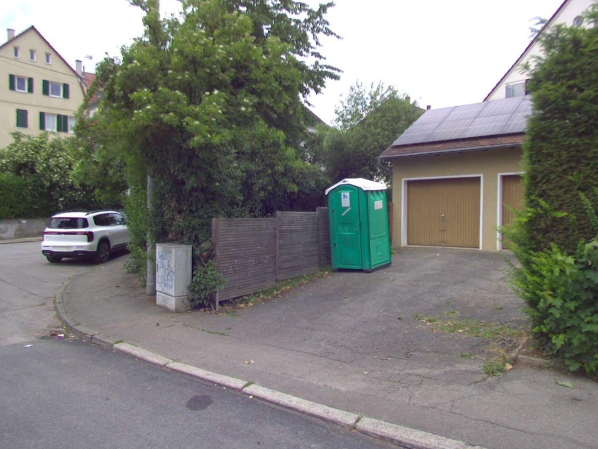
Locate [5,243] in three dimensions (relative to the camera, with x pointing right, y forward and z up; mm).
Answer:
(-15266, 23201, -985)

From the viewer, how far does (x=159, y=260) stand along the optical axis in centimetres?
801

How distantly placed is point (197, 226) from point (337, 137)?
15599mm

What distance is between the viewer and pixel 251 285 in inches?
340

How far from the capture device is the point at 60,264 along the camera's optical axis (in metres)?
14.5

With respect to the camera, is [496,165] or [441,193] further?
[441,193]

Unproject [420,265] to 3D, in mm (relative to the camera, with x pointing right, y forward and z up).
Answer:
(2932, 10965, -973)

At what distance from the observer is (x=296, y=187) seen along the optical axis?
960cm

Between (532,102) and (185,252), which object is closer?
(532,102)

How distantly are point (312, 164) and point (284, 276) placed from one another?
2396mm

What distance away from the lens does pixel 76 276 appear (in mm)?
12048

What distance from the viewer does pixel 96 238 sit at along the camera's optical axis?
14.5 metres

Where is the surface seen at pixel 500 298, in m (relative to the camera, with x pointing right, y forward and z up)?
(3.27, 7.41, -1.16)

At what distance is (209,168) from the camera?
7.61m

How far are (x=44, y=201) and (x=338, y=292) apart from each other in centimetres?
2351

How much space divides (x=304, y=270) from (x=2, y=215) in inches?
855

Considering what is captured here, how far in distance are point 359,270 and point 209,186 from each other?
4578 mm

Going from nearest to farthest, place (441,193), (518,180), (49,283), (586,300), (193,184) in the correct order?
(586,300), (193,184), (49,283), (518,180), (441,193)

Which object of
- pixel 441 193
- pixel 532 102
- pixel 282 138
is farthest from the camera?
pixel 441 193

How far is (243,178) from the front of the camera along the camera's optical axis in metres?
9.46

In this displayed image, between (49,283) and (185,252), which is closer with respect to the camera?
(185,252)

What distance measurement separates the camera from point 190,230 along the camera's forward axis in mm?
8064

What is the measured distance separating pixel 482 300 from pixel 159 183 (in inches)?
235
